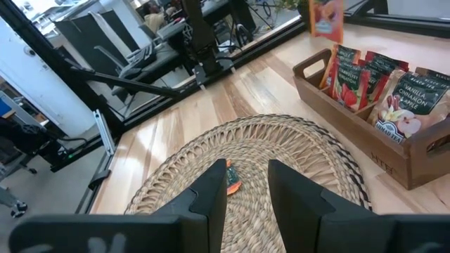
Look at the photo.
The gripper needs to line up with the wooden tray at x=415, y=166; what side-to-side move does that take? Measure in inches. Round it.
6 inches right

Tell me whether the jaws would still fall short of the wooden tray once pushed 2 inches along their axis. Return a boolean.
True

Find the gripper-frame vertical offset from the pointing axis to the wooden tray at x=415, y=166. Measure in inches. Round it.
2 inches down

